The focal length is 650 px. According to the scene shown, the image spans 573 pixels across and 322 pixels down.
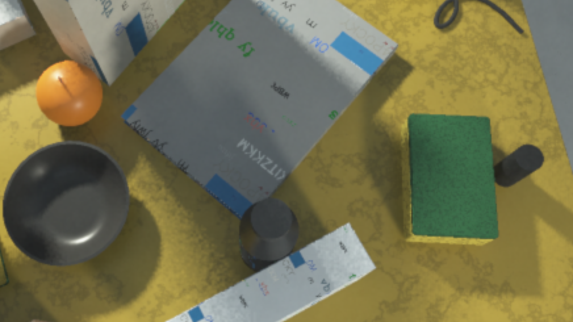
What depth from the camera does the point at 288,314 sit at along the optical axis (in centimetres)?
50.6

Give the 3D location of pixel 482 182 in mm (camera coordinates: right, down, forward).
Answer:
(174, 18, 603)

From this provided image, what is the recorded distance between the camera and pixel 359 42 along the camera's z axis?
65.7cm

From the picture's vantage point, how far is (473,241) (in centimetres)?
60.4

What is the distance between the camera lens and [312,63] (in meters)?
0.65

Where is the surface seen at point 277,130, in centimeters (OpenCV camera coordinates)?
(-0.9, -2.9, 62.5)

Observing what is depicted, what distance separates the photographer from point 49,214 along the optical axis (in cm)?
59.9

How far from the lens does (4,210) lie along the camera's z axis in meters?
0.57

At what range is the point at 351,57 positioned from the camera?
0.65 meters

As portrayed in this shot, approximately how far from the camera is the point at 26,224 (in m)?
0.59

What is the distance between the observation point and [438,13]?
685 mm
